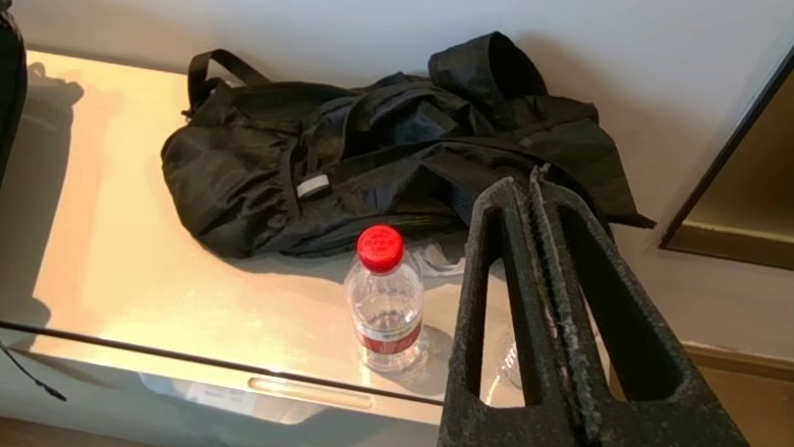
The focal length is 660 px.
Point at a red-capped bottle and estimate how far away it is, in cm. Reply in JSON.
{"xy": [384, 281], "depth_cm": 47.2}
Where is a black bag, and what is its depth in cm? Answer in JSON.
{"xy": [306, 162], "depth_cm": 63.2}
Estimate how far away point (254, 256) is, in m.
0.649
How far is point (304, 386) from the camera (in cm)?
61.5
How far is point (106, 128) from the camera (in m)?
0.748
